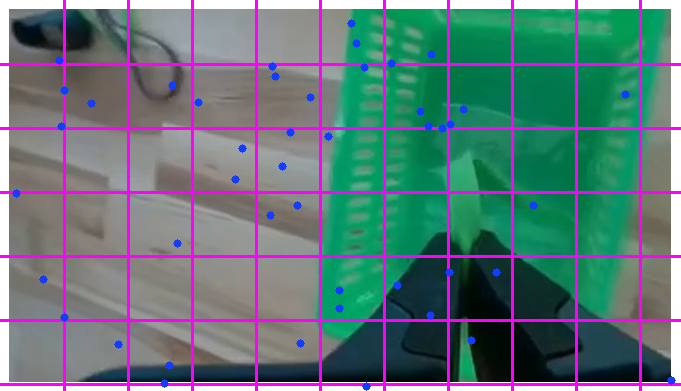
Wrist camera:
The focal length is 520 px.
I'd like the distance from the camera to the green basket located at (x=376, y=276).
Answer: Depth: 0.249 metres.
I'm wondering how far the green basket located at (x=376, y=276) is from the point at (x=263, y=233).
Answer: Around 0.083 metres.
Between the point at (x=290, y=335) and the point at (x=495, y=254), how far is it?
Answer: Roughly 0.231 metres.
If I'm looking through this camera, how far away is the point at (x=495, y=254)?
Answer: 0.088 metres, roughly.
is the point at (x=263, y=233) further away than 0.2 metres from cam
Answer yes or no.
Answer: yes
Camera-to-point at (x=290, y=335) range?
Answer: Depth: 0.303 metres.
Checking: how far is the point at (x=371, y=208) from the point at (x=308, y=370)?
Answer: About 0.199 metres apart.
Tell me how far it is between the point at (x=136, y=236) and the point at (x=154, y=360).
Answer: ~0.081 metres
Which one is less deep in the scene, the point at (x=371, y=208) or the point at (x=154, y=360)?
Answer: Looks like the point at (x=371, y=208).
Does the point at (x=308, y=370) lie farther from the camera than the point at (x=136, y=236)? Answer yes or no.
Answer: no
